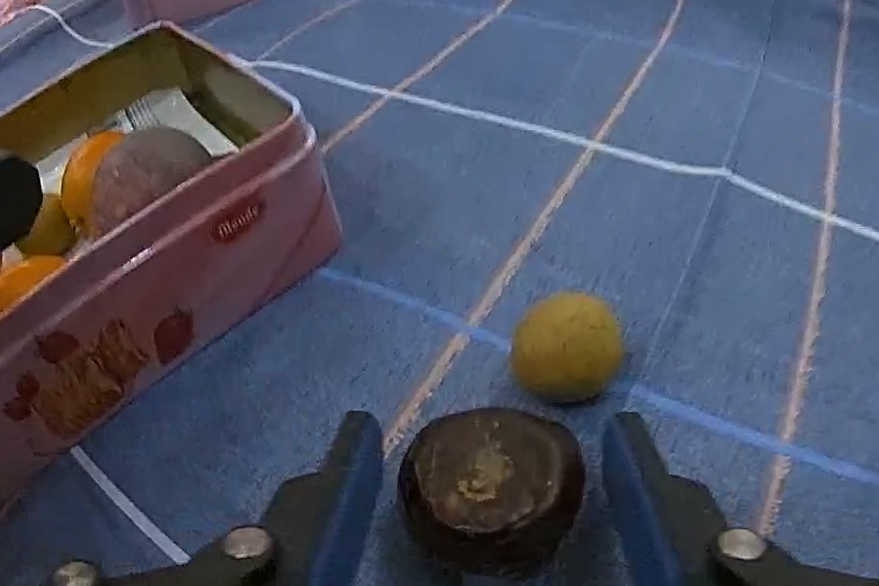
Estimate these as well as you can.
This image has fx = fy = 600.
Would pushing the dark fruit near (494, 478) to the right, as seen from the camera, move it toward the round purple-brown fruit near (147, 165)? no
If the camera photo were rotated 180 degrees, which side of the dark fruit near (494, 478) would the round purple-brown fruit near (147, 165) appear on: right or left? right
